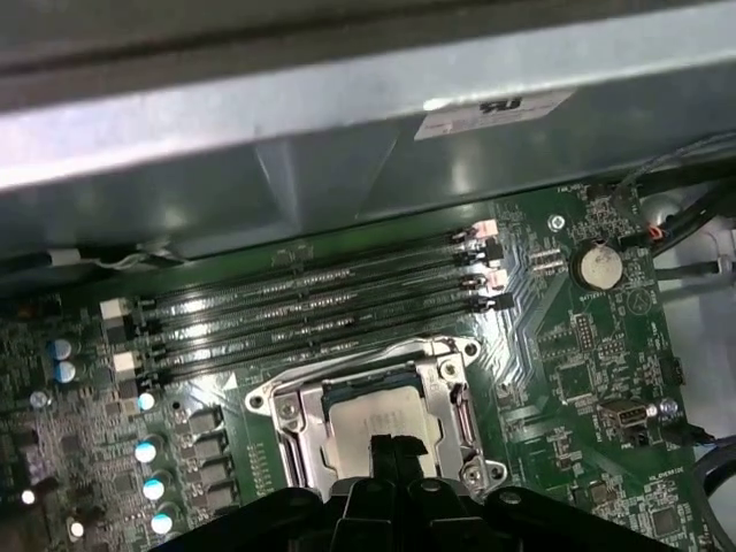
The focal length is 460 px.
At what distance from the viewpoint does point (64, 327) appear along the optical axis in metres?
0.182

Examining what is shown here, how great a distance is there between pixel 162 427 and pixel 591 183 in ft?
0.707

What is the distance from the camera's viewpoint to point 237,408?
0.619 feet

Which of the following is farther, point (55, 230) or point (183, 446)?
point (183, 446)

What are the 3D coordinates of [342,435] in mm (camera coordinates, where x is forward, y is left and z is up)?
(186, 9, -63)

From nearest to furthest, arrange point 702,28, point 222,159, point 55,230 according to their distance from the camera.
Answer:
point 702,28, point 222,159, point 55,230

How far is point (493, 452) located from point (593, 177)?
0.132 meters

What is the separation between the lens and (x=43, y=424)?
180 mm

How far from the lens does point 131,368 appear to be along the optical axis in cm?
16.7

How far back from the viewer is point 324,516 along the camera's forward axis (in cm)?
10.6

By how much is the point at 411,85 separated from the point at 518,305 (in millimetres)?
172

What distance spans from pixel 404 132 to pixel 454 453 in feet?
0.482

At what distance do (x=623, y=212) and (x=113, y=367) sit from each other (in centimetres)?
23.1

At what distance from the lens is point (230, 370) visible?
18.9cm

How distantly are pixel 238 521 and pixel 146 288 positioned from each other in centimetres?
11.8

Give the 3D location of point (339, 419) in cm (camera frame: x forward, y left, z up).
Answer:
(18.6, 1.0, -5.6)

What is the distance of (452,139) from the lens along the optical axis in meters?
0.102

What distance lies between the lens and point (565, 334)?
206mm

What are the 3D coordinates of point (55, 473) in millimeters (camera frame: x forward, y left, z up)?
(180, 124, -77)

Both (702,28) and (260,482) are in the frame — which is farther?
(260,482)

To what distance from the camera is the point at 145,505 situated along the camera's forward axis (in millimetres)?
184

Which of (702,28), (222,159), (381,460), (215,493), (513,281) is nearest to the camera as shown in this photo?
(702,28)

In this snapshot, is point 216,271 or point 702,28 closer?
point 702,28
